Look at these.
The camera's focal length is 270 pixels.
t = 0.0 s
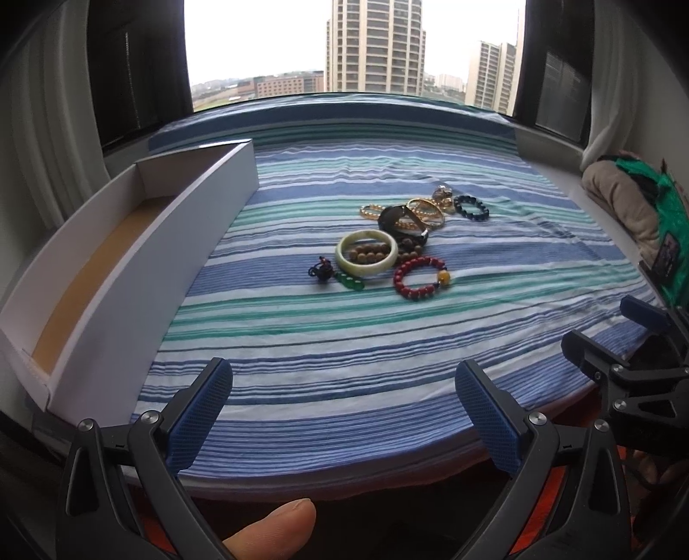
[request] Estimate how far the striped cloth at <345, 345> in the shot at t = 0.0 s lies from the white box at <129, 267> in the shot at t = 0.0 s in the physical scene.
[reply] 0.210 m.
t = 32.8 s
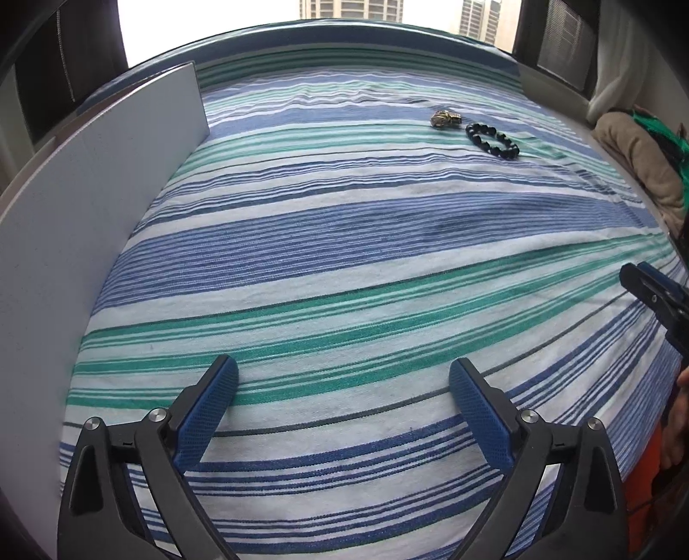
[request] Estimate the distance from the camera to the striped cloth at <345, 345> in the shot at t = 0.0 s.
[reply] 0.239 m.
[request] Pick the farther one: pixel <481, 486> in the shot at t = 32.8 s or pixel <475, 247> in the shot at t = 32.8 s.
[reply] Pixel <475, 247> in the shot at t = 32.8 s.
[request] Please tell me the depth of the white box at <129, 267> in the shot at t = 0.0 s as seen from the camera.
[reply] 0.178 m.
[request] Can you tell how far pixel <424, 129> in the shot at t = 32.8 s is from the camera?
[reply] 0.242 m.
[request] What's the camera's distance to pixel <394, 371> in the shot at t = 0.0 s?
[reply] 0.220 m.
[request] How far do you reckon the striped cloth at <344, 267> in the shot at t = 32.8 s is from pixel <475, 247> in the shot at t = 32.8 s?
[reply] 0.082 m.
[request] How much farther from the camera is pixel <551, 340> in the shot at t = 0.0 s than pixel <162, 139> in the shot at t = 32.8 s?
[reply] 0.065 m.
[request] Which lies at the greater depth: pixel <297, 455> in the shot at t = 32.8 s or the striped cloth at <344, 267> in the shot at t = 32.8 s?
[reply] The striped cloth at <344, 267> in the shot at t = 32.8 s.
